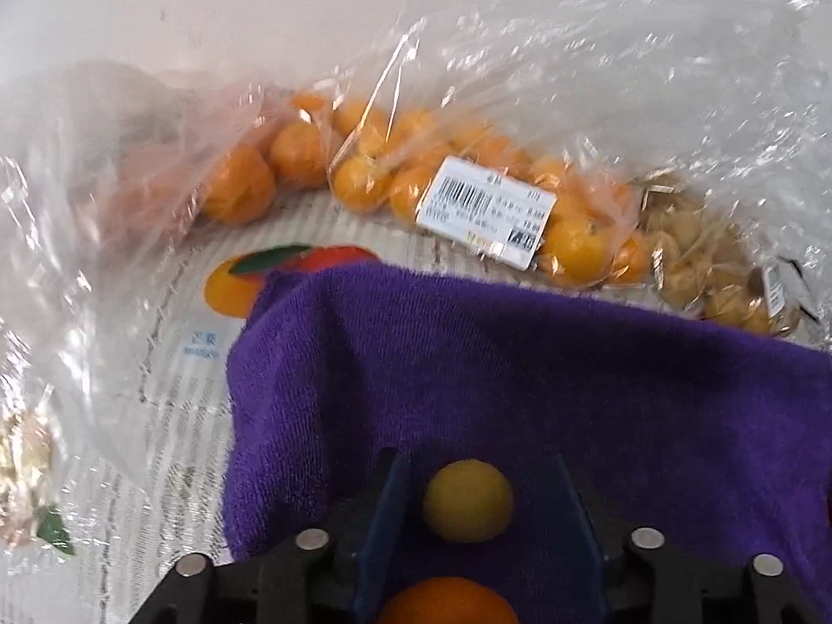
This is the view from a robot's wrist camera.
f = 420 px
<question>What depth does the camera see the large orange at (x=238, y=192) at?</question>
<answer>16.6cm</answer>
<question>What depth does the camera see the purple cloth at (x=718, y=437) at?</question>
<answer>17.2cm</answer>
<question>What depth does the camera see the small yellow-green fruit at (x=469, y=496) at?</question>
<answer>11.6cm</answer>
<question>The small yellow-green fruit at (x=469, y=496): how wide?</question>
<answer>2.7cm</answer>
